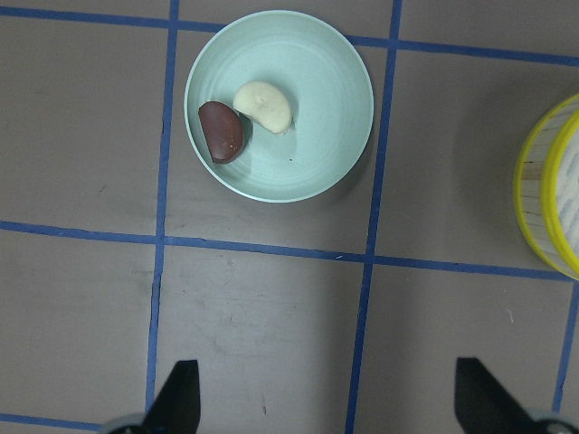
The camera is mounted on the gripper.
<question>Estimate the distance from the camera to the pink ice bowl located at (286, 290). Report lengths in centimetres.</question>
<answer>I don't see a pink ice bowl.</answer>
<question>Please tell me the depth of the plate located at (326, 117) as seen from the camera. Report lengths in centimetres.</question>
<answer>It's roughly 46.5 cm from the lens.</answer>
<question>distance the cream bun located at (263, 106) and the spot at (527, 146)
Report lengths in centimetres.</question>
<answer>Straight line: 29.0 cm.</answer>
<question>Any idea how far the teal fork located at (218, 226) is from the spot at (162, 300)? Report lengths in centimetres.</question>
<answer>I don't see the teal fork anywhere in the frame.</answer>
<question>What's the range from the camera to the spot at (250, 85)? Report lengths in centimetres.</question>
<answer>Close to 43.0 cm.</answer>
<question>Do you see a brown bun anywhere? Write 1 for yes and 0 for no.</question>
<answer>1</answer>
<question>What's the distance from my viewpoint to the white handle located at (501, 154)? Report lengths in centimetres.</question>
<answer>The camera can't see the white handle from here.</answer>
